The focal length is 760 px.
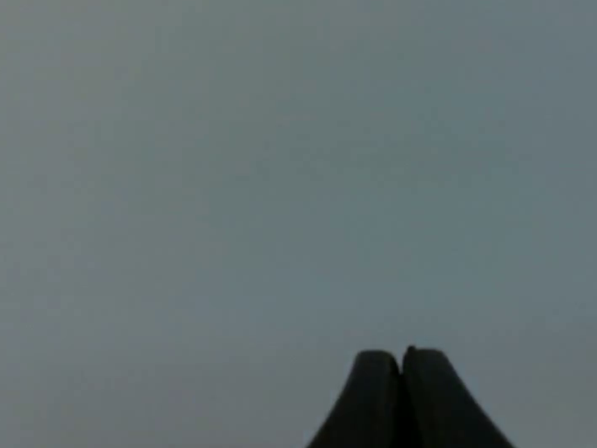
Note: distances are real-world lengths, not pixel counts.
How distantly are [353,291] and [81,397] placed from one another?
201 millimetres

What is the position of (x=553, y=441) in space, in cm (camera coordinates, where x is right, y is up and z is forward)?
(20.5, -17.6, 60.4)

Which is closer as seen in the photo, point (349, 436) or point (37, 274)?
point (349, 436)

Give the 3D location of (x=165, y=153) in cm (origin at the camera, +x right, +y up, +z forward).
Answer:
(-7.4, 3.9, 43.5)

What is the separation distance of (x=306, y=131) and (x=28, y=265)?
7.27 inches

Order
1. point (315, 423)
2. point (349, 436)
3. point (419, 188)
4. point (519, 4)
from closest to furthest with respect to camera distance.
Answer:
point (349, 436) < point (519, 4) < point (419, 188) < point (315, 423)

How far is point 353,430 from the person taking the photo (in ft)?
0.294

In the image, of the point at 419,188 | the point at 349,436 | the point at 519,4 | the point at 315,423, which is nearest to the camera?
the point at 349,436

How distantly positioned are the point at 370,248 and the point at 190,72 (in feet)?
0.521

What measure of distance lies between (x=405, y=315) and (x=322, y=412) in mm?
108

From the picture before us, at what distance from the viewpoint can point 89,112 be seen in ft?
1.371

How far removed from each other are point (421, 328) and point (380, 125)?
0.166 m

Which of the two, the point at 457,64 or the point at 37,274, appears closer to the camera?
the point at 457,64

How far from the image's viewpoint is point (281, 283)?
0.495 m

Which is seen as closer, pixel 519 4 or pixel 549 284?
pixel 519 4

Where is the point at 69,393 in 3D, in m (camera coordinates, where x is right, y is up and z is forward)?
(-0.154, -0.115, 0.539)

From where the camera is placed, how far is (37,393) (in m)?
0.536

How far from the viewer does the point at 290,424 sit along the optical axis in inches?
22.64

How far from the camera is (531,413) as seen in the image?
58.6cm

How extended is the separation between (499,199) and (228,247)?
17.1 centimetres

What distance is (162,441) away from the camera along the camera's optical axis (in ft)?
1.891

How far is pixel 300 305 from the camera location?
508mm

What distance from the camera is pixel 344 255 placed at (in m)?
0.485
